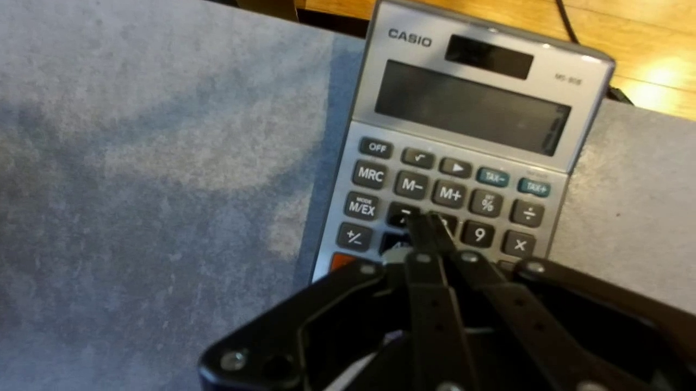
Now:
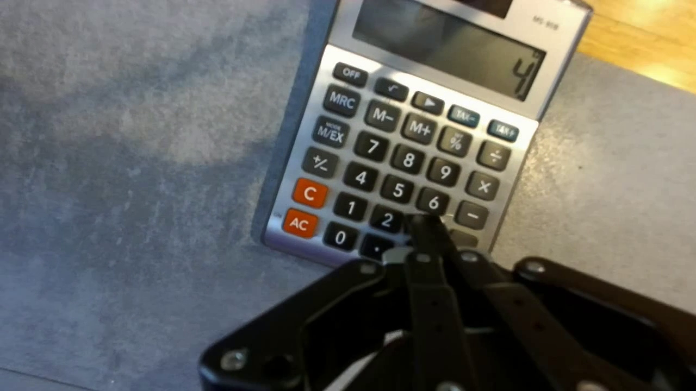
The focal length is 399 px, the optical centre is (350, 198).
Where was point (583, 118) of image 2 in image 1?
[615, 163]
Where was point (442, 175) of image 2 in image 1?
[477, 237]
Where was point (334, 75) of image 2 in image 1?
[360, 150]
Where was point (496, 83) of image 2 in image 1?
[522, 141]
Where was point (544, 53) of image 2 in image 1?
[569, 108]
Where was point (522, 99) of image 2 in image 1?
[550, 153]
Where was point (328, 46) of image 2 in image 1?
[353, 123]
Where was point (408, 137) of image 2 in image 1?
[438, 203]
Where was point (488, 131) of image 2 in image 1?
[519, 189]
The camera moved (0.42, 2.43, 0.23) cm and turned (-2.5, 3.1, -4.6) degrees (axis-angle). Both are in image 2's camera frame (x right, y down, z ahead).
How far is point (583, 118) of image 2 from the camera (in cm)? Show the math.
Same point in image 1: (615, 163)
Lens distortion: small
Corrected for the turn = (615, 163) rotated by (2.5, -3.1, 4.6) degrees = (588, 167)
Parallax in y = 167 - 118 = 49 px
Pixels from centre = 167 - 198 = -31 px
Depth = (focal length · move down - pixels from centre · move ahead) / parallax = (399 · 2.43 - (-31) · 0.23) / 49 = (969.57 - (-7.13)) / 49 = 976.7 / 49 = 19.9 cm
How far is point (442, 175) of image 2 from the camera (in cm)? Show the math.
Same point in image 1: (477, 237)
Lens distortion: small
Corrected for the turn = (477, 237) rotated by (2.5, -3.1, 4.6) degrees = (450, 228)
Parallax in y = 228 - 175 = 53 px
Pixels from centre = 228 - 198 = 30 px
Depth = (focal length · move down - pixels from centre · move ahead) / parallax = (399 · 2.43 - 30 · 0.23) / 53 = (969.57 - 6.9) / 53 = 962.67 / 53 = 18.2 cm
